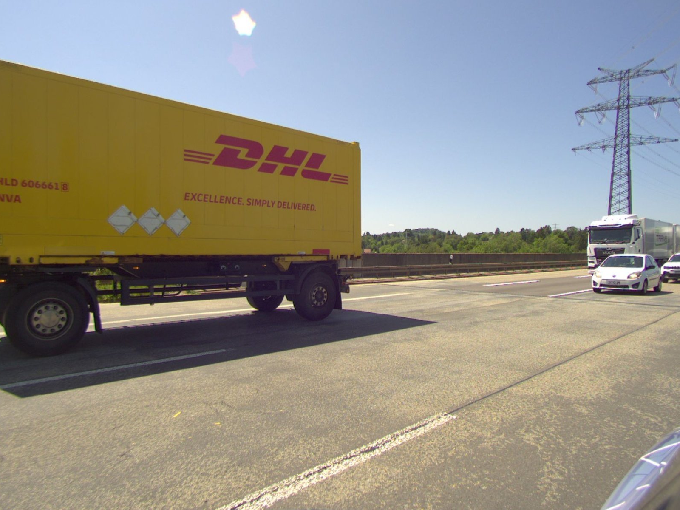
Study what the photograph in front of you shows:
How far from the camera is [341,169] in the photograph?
9764 millimetres

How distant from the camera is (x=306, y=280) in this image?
30.1 feet

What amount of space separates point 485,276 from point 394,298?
15.4m

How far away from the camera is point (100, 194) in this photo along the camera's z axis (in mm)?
6277

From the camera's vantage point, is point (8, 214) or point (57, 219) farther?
point (57, 219)

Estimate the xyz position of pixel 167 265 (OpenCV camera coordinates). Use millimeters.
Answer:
(-3170, 192, 7576)

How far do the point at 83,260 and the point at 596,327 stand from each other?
9223mm

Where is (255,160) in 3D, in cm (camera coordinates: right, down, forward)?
(-166, -178, 816)

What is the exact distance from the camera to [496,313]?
34.4ft

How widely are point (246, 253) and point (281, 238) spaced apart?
85cm

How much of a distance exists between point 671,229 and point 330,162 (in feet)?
104

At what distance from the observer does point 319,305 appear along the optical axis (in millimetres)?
9517

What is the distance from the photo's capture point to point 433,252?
2702cm

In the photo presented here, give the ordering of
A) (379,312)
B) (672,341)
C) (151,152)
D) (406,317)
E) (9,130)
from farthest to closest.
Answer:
(379,312) → (406,317) → (672,341) → (151,152) → (9,130)

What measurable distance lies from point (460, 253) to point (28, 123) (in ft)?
87.5

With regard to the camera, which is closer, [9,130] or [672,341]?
[9,130]

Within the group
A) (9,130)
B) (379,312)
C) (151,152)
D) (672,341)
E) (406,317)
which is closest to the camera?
(9,130)

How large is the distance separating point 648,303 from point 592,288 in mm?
5763

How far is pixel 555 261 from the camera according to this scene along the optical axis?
122ft

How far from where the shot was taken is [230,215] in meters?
7.81

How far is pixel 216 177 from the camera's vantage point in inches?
299

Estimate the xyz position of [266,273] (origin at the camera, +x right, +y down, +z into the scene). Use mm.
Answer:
(-1603, 393, 9129)

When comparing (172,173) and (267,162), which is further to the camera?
(267,162)
